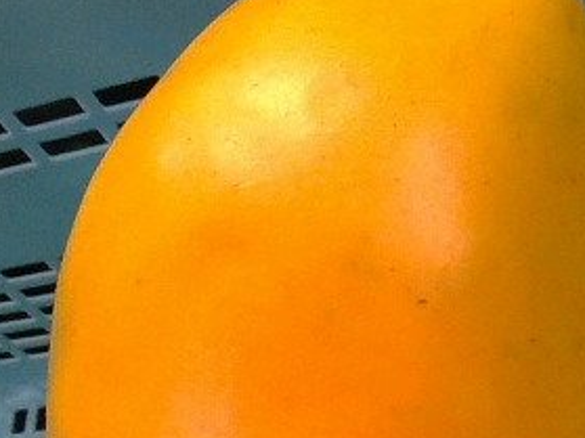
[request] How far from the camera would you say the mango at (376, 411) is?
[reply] Approximately 6.1 centimetres.
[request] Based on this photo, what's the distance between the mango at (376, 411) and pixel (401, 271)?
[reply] About 1.1 centimetres apart.
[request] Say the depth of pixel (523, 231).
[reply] Pixel (523, 231) sits about 6.6 centimetres away.
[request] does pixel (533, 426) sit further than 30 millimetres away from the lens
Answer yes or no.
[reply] yes
